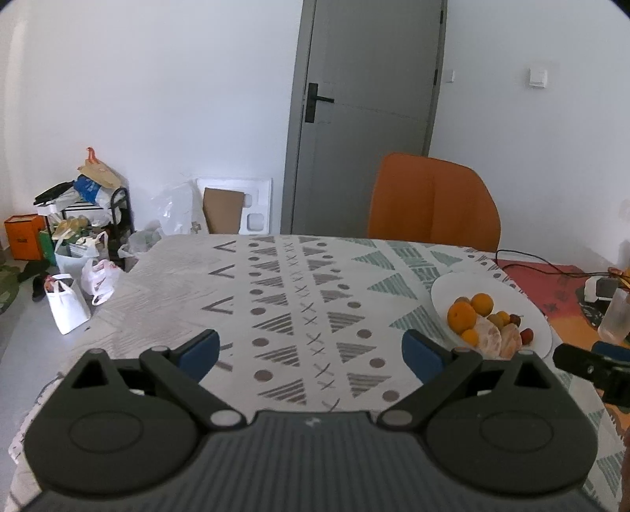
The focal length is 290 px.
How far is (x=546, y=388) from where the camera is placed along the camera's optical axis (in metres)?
0.062

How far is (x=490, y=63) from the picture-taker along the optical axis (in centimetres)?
97.7

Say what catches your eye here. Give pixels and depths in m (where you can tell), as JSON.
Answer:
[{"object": "plate", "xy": [540, 327], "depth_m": 0.334}, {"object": "clear container", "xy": [614, 315]}]

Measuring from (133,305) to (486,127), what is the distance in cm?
151.4

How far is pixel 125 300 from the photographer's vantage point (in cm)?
34.4

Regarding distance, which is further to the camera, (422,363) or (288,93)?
(288,93)

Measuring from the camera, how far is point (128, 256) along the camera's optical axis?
142.6 centimetres

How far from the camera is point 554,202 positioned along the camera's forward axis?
2.549 feet

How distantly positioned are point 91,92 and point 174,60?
0.605 m

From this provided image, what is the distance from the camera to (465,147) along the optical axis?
1.313m

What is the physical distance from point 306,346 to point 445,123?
1667 millimetres

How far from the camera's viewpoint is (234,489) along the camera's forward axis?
0.038 m

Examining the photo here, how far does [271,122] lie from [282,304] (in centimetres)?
143.0

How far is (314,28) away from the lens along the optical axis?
1242 mm

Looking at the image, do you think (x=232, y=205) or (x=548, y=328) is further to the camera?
(x=232, y=205)

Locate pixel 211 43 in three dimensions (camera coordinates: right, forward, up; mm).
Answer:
(-565, 1223, 1233)

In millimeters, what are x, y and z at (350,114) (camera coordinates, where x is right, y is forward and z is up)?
(219, 1530, 859)

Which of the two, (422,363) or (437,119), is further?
(437,119)
